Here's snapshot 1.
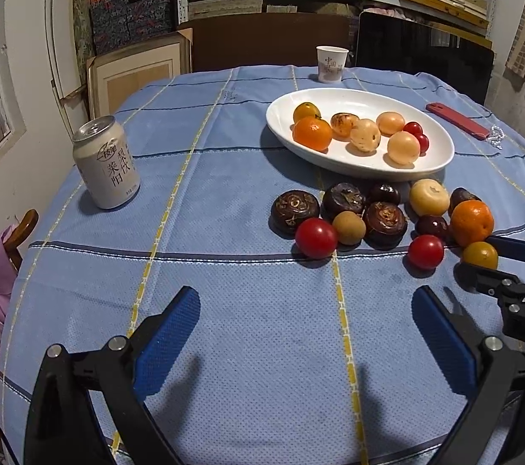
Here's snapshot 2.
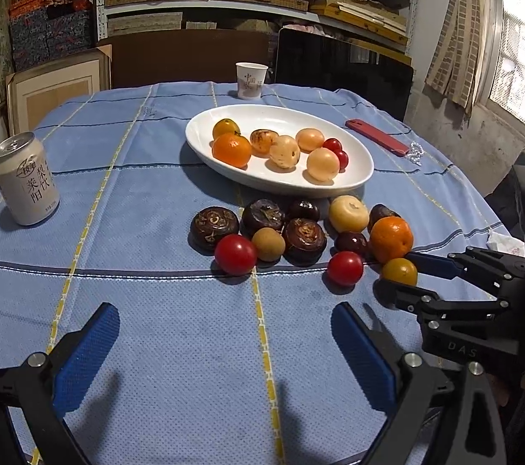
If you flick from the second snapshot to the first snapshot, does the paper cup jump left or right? Right.
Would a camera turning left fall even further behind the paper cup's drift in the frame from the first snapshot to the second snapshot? No.
